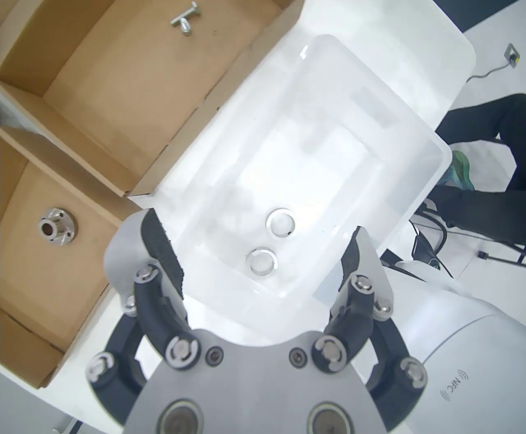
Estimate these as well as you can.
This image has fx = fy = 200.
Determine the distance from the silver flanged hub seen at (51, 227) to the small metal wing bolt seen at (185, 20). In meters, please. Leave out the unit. 0.333
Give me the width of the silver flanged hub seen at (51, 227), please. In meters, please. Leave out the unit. 0.049
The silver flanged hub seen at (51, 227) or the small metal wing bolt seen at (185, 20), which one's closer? small metal wing bolt
